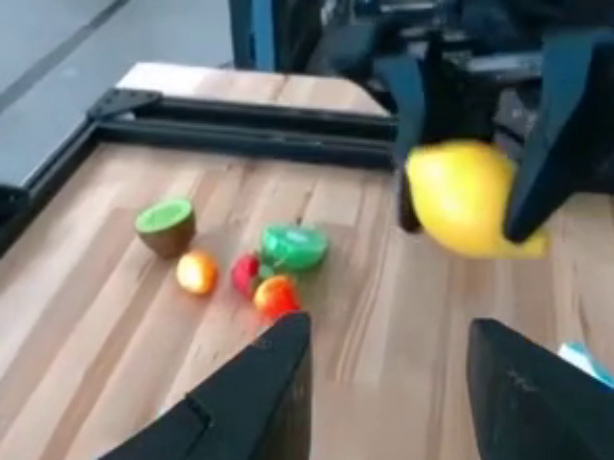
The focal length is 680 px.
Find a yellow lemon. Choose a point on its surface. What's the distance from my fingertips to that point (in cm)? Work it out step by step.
Where the fingertips would meet: pixel (390, 357), depth ≈ 11.0 cm
Yellow lemon: pixel (460, 170), depth ≈ 25.0 cm
Ahead = object depth - fingertip depth = 25.0 - 11.0 = 14.0 cm
Right of the fingertips ≈ 3.9 cm
Down from the fingertips ≈ -4.5 cm
Distance = √(ahead² + right² + down²) = √(14.0² + 3.9² + (-4.5)²) = 15.2 cm
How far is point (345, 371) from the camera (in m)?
0.46
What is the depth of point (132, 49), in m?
3.01
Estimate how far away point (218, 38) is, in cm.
308.6
